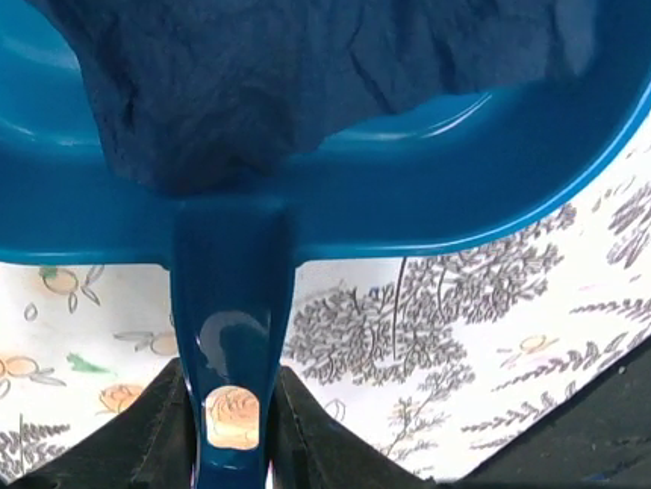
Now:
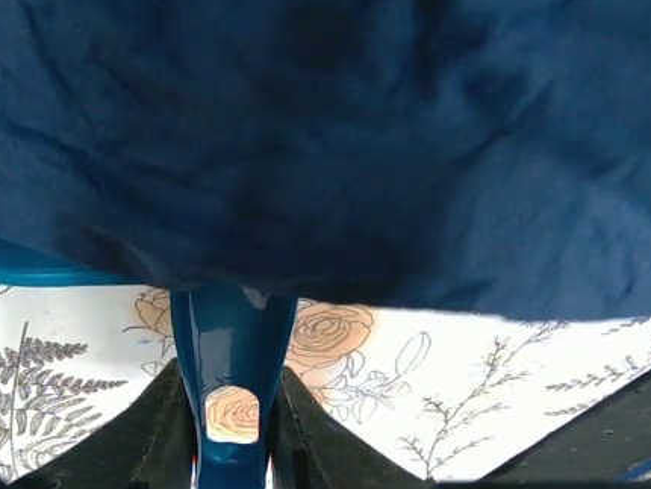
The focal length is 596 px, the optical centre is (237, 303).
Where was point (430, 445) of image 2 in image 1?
hidden
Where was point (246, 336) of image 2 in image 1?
moved
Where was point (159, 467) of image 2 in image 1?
on the gripper
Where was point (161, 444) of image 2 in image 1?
on the gripper
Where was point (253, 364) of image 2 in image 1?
moved
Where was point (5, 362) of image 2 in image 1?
[10, 440]
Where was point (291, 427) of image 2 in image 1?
on the gripper
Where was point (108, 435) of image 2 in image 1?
on the gripper
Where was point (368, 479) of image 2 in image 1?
on the gripper
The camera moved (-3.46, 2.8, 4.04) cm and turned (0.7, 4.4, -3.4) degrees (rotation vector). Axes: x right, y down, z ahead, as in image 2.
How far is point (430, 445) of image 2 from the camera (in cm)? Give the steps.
Match in image 1: hidden, so can't triangulate
Depth by eye ≈ 21.5 cm
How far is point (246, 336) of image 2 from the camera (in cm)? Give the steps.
Match in image 1: it moved, so can't triangulate
Depth by eye ≈ 10.8 cm
